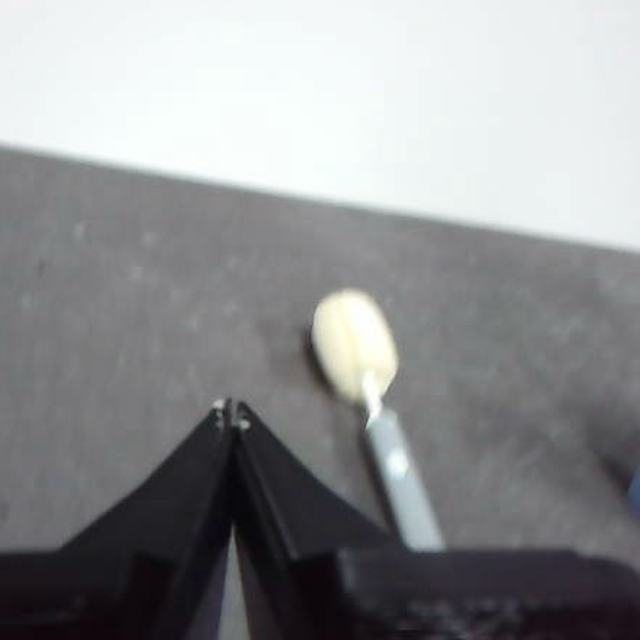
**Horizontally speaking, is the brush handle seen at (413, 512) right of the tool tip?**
yes

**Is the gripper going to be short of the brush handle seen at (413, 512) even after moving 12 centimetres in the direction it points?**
yes

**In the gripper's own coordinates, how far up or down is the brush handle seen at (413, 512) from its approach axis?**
down 16.5 centimetres

